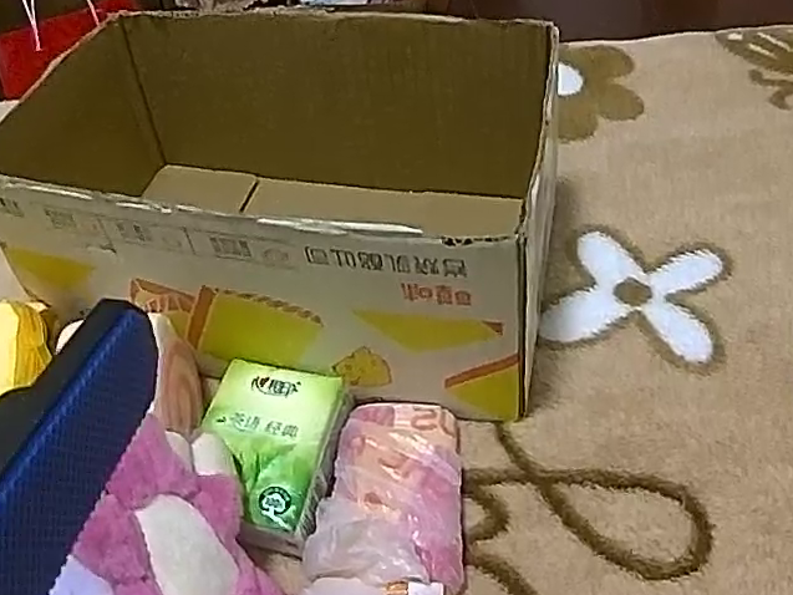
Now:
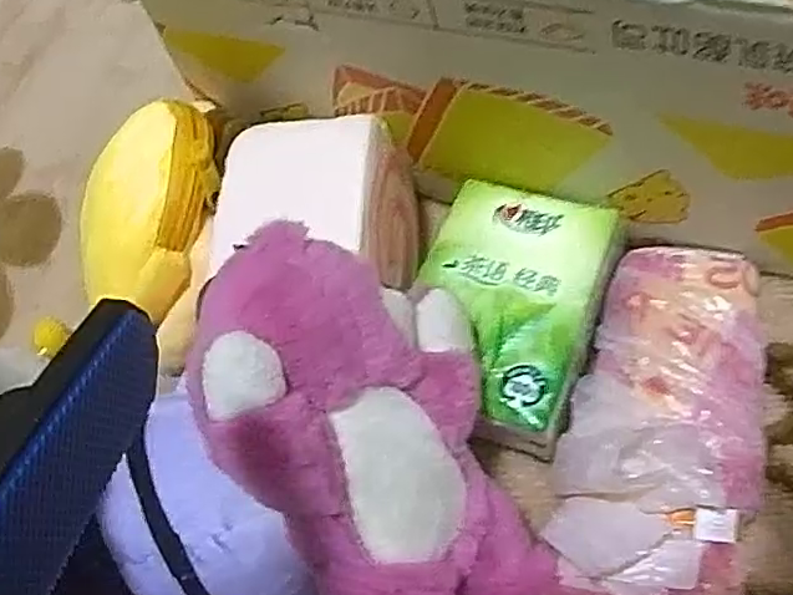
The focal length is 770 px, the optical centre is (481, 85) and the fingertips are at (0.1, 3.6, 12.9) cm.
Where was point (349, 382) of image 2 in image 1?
[146, 490]
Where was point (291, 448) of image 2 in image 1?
[110, 531]
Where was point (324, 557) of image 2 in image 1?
out of view
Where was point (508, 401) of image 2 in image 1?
[264, 511]
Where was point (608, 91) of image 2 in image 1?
[312, 293]
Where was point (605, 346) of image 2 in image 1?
[339, 475]
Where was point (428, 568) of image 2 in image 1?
out of view
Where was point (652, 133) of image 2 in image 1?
[349, 321]
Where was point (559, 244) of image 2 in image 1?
[298, 403]
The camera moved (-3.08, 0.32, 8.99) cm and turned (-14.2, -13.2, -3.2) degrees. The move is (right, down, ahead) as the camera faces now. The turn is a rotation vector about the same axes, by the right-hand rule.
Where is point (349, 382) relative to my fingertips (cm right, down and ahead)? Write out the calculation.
In image 1: (146, 490)
Lens distortion: too large to triangulate
Depth ≈ 15.3 cm
Right of the camera ≈ -2.8 cm
Down from the camera ≈ 6.3 cm
Offset = (right, down, depth) - fingertips = (-2.8, 6.3, 15.3) - (0.1, 3.6, 12.9) = (-2.9, 2.7, 2.4) cm
Between the fingers? no
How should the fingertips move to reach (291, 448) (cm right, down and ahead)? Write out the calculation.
In image 1: (110, 531)
Lens distortion: too large to triangulate
Depth ≈ 13.9 cm
Right of the camera ≈ -3.8 cm
Down from the camera ≈ 7.3 cm
Offset = (right, down, depth) - fingertips = (-3.8, 7.3, 13.9) - (0.1, 3.6, 12.9) = (-3.9, 3.7, 1.0) cm
Between the fingers? no
